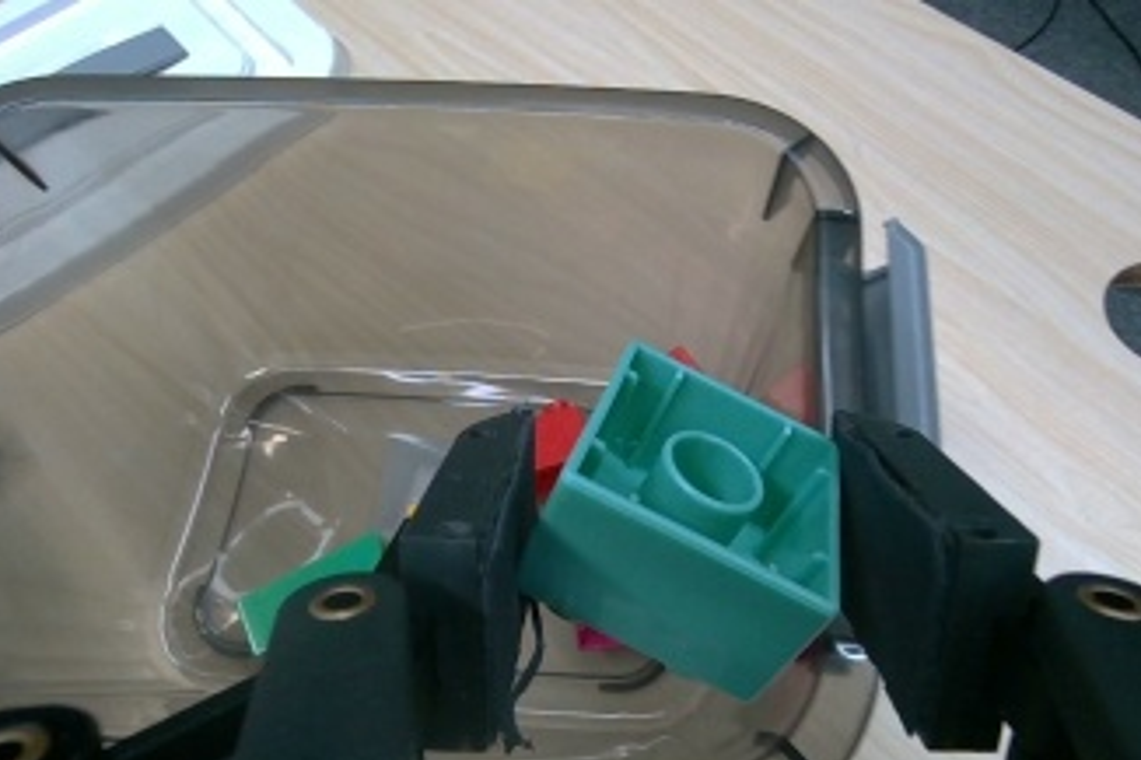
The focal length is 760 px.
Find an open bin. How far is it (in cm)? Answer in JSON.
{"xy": [316, 211], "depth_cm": 23.2}
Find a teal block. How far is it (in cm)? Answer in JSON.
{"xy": [687, 516], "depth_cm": 9.0}
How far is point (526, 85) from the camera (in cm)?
19.2
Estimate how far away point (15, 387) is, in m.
0.238
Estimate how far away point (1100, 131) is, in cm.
34.4
